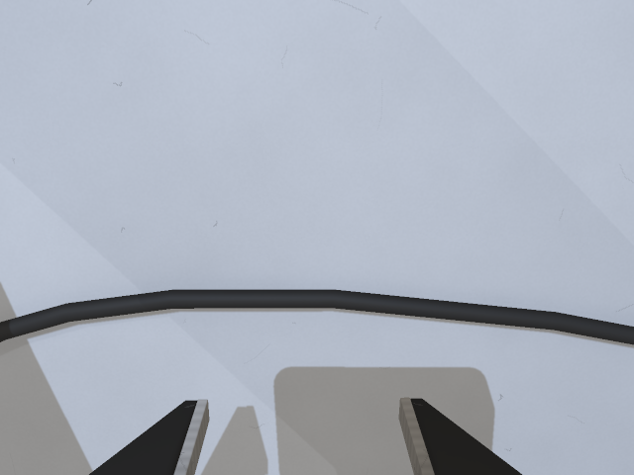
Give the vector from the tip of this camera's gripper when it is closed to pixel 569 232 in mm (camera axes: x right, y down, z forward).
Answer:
(72, -39, 28)

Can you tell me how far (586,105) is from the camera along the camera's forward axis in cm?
13.1

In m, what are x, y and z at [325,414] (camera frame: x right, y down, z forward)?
(0.003, 0.054, 0.156)

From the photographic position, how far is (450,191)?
0.136 metres

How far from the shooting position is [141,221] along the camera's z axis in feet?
0.449

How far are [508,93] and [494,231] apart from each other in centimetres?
3.6

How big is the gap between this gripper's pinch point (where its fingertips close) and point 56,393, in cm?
8.4

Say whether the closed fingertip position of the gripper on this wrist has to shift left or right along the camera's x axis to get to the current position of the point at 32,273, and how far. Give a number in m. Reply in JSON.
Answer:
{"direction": "left", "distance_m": 0.076}

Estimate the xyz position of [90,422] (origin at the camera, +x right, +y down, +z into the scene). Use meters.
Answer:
(-0.069, 0.056, 0.155)

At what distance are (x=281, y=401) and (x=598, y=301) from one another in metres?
0.097

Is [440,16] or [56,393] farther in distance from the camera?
[56,393]

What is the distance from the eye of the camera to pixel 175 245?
0.139 metres

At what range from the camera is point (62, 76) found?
0.126 metres

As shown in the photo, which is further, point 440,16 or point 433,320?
point 433,320

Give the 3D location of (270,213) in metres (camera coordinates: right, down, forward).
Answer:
(-0.012, -0.007, 0.137)

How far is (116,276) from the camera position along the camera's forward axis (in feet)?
0.463

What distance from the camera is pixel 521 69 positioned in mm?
128

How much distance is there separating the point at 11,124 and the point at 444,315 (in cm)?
12.4

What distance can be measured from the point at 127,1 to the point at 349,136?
0.203 feet

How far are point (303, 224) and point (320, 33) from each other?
0.048 meters

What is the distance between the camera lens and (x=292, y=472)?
0.531ft

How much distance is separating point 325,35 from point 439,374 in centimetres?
10.1

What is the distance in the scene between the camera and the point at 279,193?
0.444ft
